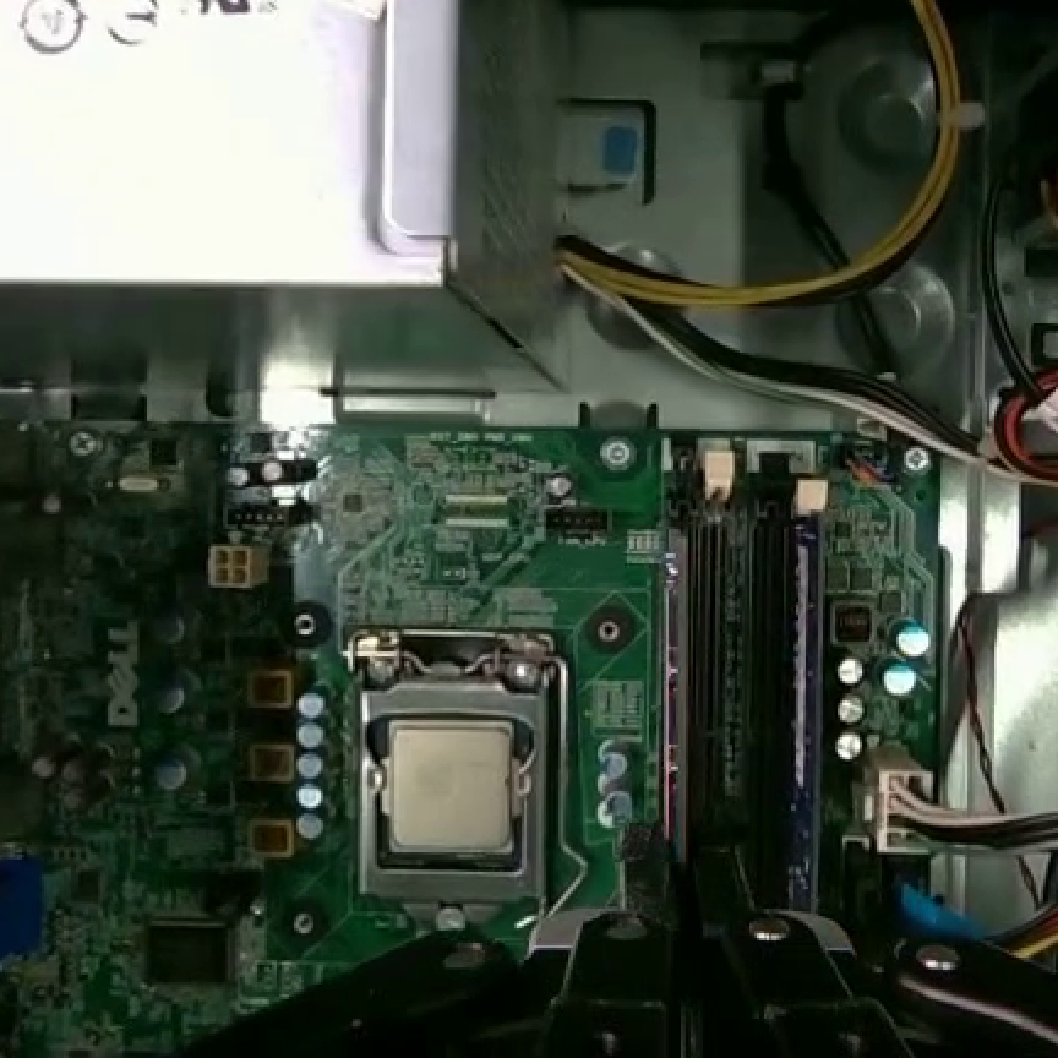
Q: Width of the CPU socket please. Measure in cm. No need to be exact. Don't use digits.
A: five centimetres
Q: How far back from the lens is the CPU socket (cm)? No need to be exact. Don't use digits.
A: twenty-three centimetres
